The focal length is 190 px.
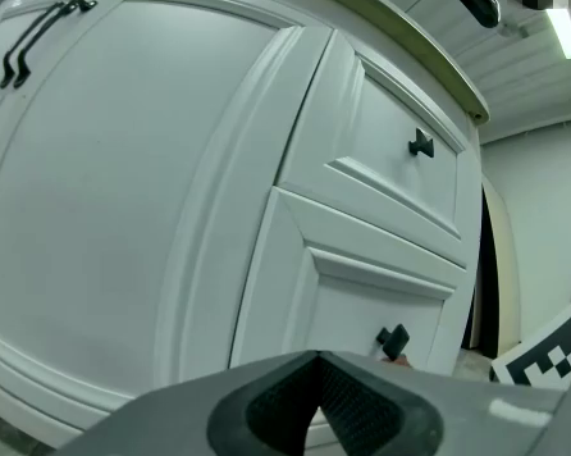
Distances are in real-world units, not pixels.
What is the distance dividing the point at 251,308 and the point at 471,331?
191.2cm

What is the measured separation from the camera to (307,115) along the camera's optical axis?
0.504 ft

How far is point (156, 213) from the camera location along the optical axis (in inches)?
4.58

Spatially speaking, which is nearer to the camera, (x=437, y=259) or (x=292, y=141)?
(x=292, y=141)

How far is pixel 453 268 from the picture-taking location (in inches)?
7.65

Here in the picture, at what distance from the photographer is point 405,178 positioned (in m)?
0.189

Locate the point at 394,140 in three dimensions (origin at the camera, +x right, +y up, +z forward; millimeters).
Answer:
(119, 103, 190)

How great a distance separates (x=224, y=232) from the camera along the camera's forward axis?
0.408 ft

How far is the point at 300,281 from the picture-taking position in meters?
0.132

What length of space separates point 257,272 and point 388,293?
0.127 m

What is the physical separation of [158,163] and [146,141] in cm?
2.0

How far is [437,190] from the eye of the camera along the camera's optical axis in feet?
0.674

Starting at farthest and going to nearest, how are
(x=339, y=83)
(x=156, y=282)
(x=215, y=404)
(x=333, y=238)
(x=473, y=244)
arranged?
(x=473, y=244) → (x=339, y=83) → (x=333, y=238) → (x=156, y=282) → (x=215, y=404)

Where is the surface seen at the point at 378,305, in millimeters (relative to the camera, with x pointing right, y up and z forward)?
(86, -71, 156)

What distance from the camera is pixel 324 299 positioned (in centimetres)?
14.0

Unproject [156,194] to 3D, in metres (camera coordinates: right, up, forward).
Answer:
(-0.084, 0.024, 0.118)

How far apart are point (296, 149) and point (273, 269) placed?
9.3 centimetres

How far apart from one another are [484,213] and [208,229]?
2060 mm

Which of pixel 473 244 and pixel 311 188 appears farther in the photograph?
pixel 473 244

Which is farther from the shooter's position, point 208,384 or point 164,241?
point 164,241

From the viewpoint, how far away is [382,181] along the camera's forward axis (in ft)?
0.563

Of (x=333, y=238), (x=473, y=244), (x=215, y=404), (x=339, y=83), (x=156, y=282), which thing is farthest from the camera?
(x=473, y=244)

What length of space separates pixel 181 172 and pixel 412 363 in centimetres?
29.9
